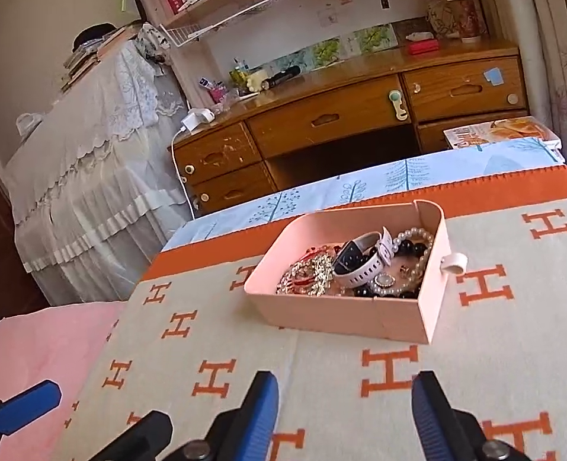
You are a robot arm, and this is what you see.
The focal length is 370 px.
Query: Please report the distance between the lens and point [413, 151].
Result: 112.5 centimeters
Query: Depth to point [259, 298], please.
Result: 33.0 centimeters
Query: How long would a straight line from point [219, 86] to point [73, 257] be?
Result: 109.7 centimeters
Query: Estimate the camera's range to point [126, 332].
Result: 47.9 centimeters
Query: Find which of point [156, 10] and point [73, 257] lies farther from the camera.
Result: point [73, 257]
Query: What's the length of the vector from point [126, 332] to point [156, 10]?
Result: 133.6 centimeters
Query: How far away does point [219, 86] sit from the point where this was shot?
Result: 149.3 centimeters
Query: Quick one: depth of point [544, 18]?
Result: 62.5 centimeters
